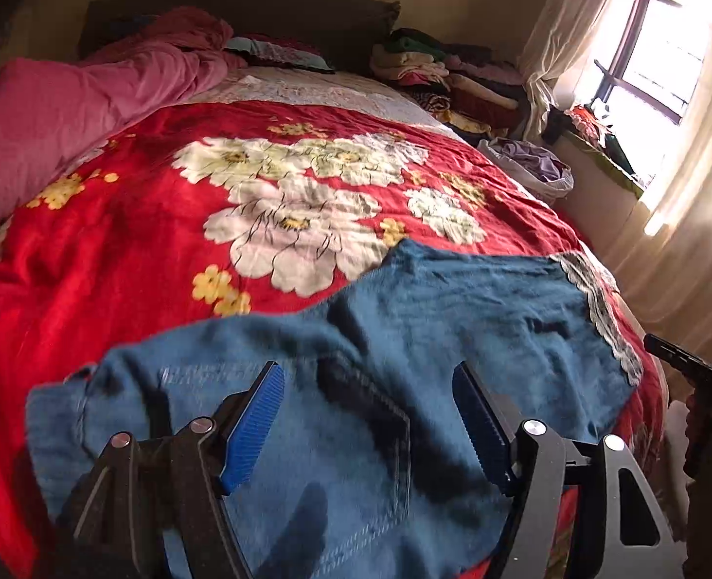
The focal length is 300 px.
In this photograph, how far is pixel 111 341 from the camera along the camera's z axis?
0.460 feet

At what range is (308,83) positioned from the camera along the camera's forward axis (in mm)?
940

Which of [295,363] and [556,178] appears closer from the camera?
[295,363]

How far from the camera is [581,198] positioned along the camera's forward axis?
4.374ft

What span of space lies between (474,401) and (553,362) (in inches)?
7.59

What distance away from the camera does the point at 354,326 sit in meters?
0.18

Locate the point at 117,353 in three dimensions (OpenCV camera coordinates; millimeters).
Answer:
(-107, 28, 101)

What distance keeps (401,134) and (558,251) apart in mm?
394

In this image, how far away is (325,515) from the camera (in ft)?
0.36

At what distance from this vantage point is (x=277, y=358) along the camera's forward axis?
15.3 centimetres

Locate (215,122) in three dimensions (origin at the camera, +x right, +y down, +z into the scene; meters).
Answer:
(-0.228, -0.267, 0.391)

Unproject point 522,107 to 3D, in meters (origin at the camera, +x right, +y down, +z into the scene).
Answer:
(1.058, -1.183, 1.452)

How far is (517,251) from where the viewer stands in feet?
1.13

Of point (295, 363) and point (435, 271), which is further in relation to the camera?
point (435, 271)

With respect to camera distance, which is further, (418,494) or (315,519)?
(418,494)

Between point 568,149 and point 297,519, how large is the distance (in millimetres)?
2131

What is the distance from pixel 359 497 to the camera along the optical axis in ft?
0.41

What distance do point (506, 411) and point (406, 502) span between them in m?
0.09

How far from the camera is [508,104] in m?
1.44

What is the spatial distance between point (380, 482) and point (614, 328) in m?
0.35

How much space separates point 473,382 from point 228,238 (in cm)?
20.2

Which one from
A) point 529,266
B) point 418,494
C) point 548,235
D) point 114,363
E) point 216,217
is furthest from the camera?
point 548,235

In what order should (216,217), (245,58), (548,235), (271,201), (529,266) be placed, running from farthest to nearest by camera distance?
1. (245,58)
2. (548,235)
3. (529,266)
4. (271,201)
5. (216,217)
